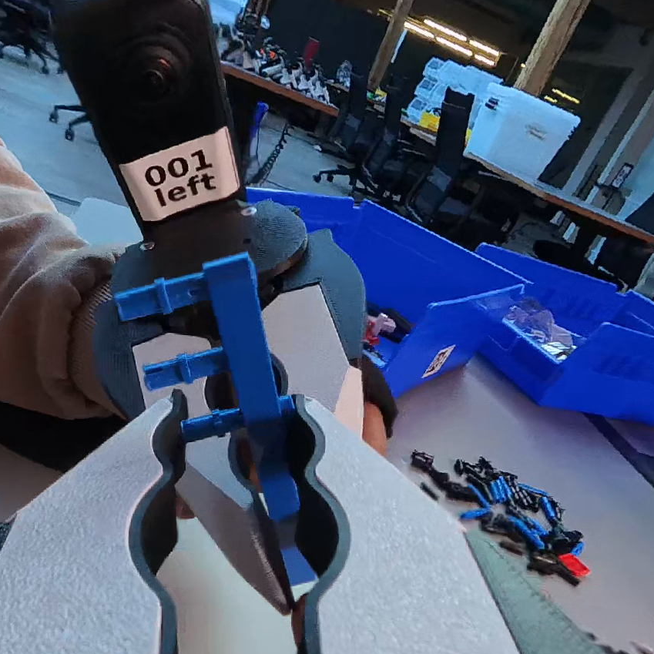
Prompt: Can you tell how far the point at (629,606) is from the camera?
Response: 39.5 cm.

Prompt: Can you tell how far the point at (616,367) is from the camera?
Response: 68.6 cm.

Prompt: Can you tell how far the point at (31,260) is from the camera?
Response: 31.7 cm.

Prompt: Can you tell how far the point at (100,434) is from the camera?
Response: 31.6 cm.

Prompt: Can you tell how far the point at (335,257) is from the camera?
Response: 21.9 cm.

Prompt: Can you tell how far the point at (576,596) is from the camera?
Response: 38.2 cm.

